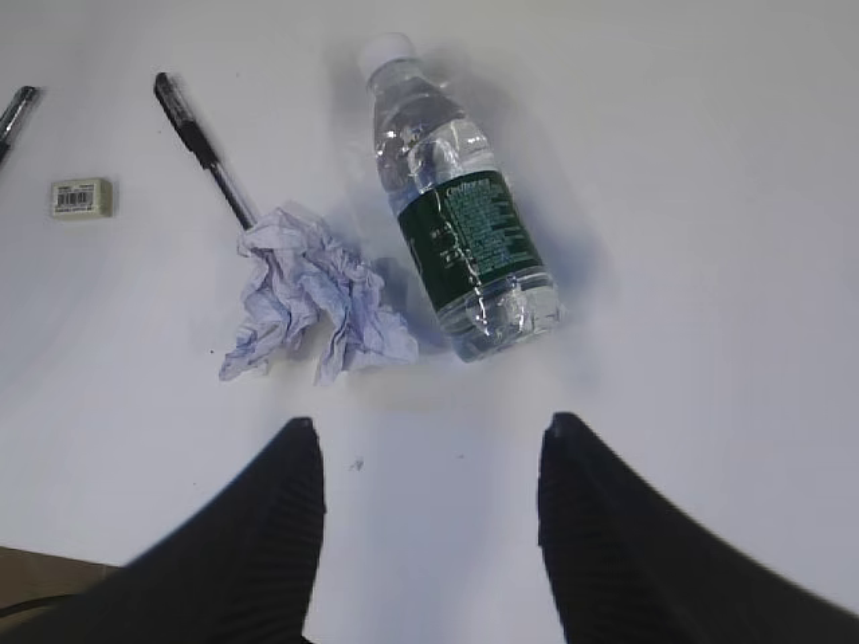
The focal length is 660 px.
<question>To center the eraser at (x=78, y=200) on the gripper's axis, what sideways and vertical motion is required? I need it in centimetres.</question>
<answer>To center the eraser at (x=78, y=200) on the tool axis, the gripper moves 20.2 centimetres to the left and 3.8 centimetres down.</answer>
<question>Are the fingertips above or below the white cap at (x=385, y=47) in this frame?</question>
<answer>The fingertips appear below the white cap at (x=385, y=47) in the frame.</answer>
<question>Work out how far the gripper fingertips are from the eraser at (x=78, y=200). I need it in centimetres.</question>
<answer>From the fingertips, the distance to the eraser at (x=78, y=200) comes to 35.7 centimetres.</answer>
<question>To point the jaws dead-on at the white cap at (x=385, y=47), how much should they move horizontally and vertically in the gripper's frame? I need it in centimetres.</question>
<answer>Aligning the claw with the white cap at (x=385, y=47) in the gripper's own frame takes 1.6 centimetres to the left and 4.9 centimetres up.</answer>
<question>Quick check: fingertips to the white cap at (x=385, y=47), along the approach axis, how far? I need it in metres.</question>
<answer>The approach depth from the fingertips to the white cap at (x=385, y=47) is about 0.274 metres.</answer>
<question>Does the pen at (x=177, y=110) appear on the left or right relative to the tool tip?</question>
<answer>Relative to the gripper, the pen at (x=177, y=110) is on the left.</answer>
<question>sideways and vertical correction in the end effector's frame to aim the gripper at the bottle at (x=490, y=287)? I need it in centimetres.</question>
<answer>The in-plane displacement from the gripper axis to the bottle at (x=490, y=287) amounts to 3.3 centimetres to the right and 4.9 centimetres down.</answer>
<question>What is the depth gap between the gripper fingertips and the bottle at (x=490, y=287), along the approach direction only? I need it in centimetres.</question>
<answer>To be level with the bottle at (x=490, y=287), the gripper must still advance 18.1 centimetres.</answer>
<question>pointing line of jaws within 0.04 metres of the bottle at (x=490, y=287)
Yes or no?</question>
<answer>no</answer>
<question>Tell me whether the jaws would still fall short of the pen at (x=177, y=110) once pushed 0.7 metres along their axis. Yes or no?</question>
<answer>no</answer>
